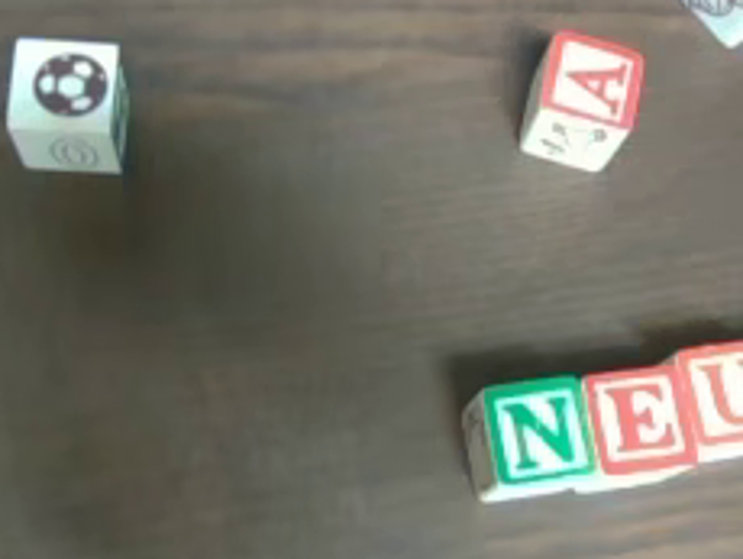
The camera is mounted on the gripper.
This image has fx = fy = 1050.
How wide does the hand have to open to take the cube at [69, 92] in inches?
It's about 1.3 inches across.

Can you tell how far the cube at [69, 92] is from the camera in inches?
12.1 inches or so.

